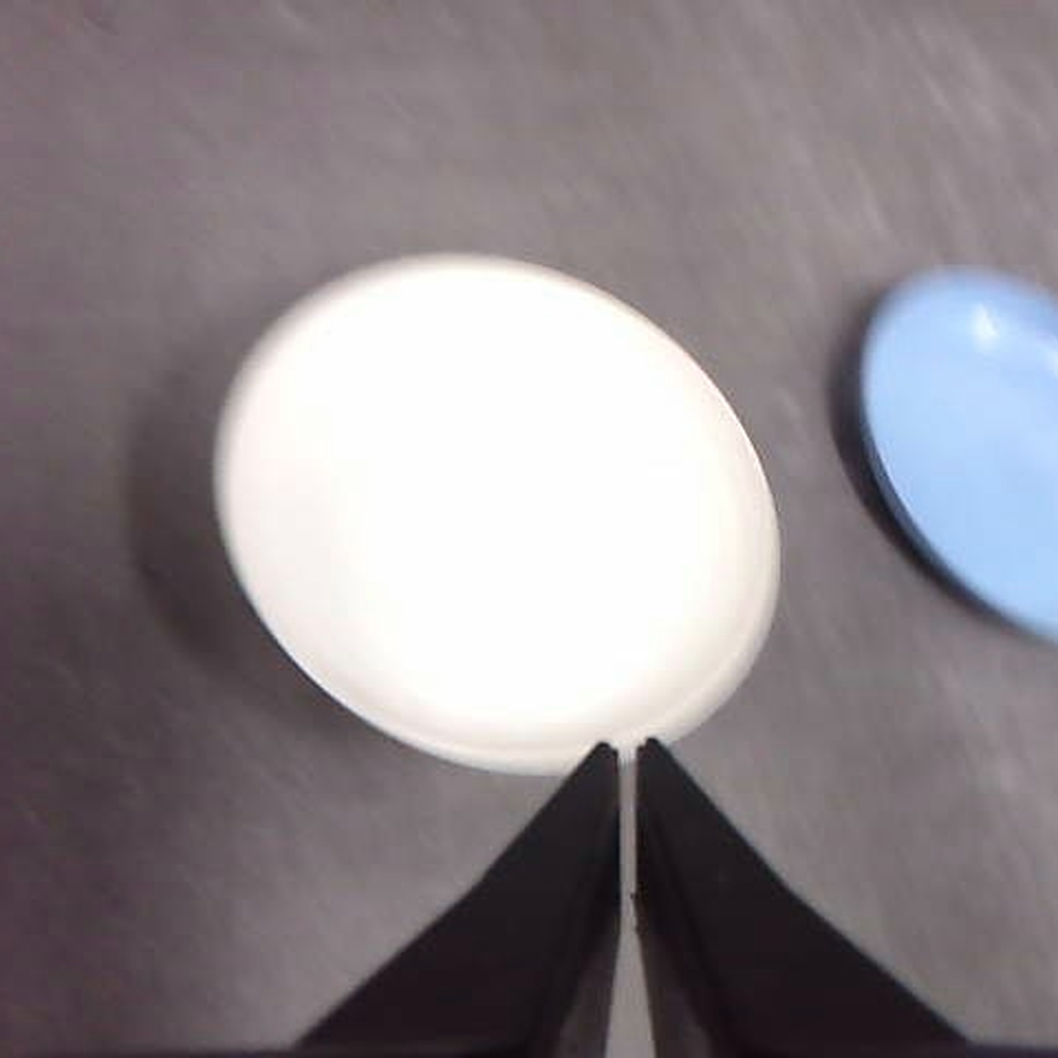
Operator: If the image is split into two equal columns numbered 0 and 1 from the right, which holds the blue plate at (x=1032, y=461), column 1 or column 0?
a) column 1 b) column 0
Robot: b
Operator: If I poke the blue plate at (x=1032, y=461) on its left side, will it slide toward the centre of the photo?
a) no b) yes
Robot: a
